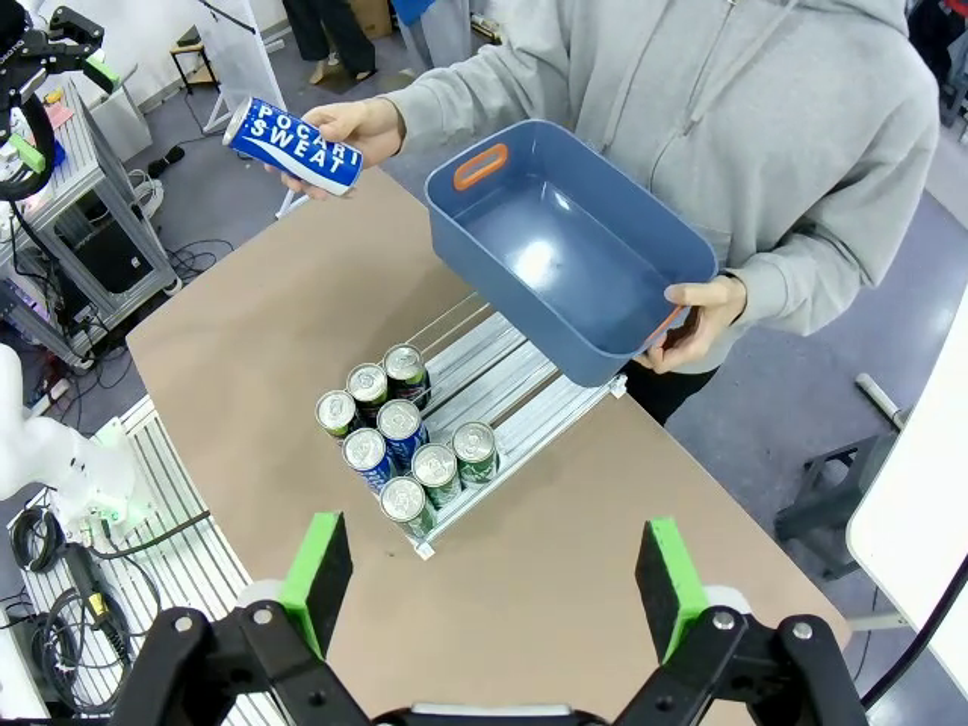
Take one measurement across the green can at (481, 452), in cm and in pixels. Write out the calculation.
Physical size ≈ 4.5 cm
Opposite edges: (457, 458), (495, 449)
Size in pixels = √((495 - 457)² + (458 - 449)²) = 39 px
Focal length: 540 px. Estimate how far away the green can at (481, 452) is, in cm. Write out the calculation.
Distance from the camera = focal length × physical size / size in pixels = 540 × 4.5 / 39 = 62.3 cm
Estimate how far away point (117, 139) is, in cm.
222.0
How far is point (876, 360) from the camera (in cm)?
179.4
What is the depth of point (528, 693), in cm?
62.0
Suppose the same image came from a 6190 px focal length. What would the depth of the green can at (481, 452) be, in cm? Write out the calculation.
Distance from the camera = focal length × physical size / size in pixels = 6190 × 4.5 / 39 = 714.2 cm
